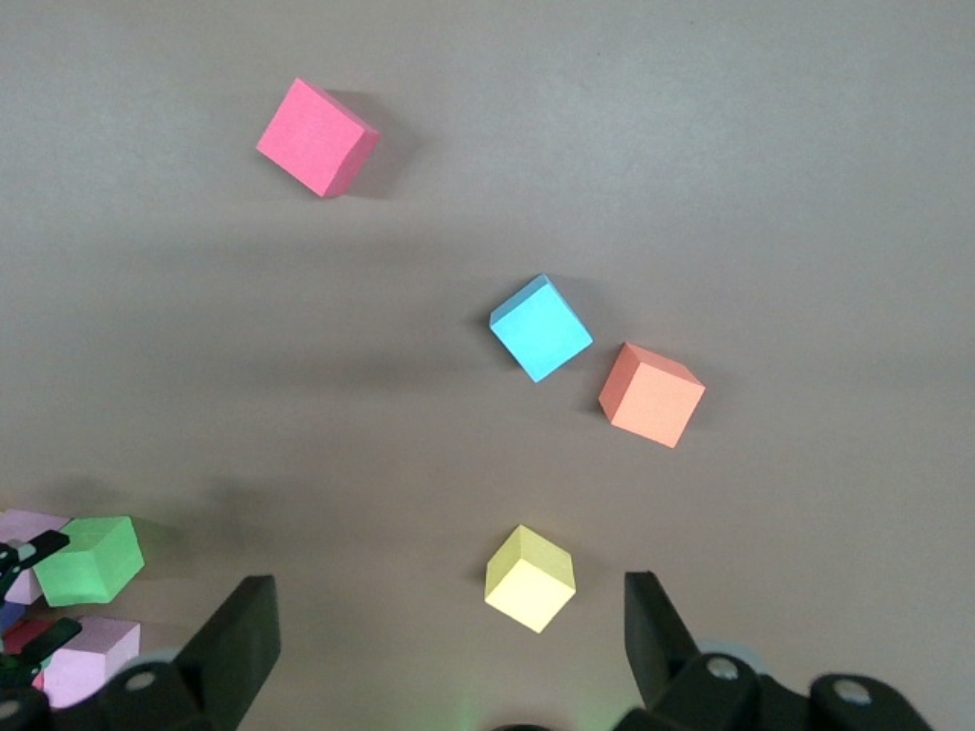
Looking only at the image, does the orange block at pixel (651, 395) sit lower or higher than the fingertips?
In the image, the orange block at pixel (651, 395) appears higher than the fingertips.

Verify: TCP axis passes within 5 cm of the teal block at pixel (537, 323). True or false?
false

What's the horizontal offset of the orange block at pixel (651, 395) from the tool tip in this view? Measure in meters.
0.144 m to the right.

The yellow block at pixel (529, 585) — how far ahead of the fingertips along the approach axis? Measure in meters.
It's 0.360 m.

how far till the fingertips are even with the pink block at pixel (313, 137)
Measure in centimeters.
Something like 29.3 cm.

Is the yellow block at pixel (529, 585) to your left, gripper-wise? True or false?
false

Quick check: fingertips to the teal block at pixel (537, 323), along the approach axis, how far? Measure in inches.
12.4 in or so.

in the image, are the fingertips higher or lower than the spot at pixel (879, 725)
In the image, the fingertips appear higher than the spot at pixel (879, 725).

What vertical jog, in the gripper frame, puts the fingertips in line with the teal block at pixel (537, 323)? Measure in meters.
The TCP, moving up or down in the gripper frame to center on the teal block at pixel (537, 323), needs to go 0.059 m up.

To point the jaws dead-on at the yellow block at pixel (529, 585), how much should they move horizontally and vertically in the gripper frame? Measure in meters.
Shift 0.050 m to the right and 0.184 m down.

